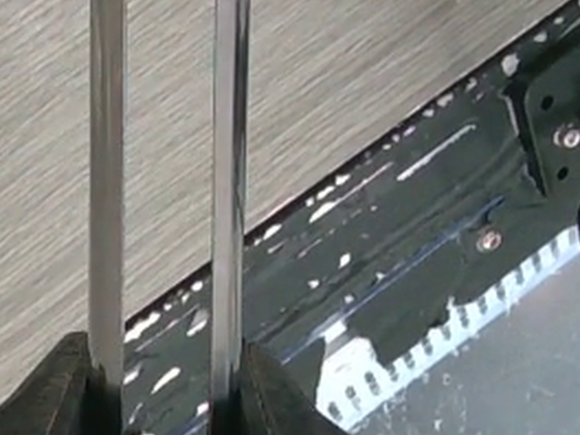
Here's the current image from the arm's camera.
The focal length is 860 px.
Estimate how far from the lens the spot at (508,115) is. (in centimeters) Close to 37.6 cm.
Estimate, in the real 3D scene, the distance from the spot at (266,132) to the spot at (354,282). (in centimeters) I'd say 8.8 cm.
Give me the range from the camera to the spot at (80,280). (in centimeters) Somewhere near 30.2 cm.
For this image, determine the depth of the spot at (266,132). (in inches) Roughly 12.4 in from the viewpoint.
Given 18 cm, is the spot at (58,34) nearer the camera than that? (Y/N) N
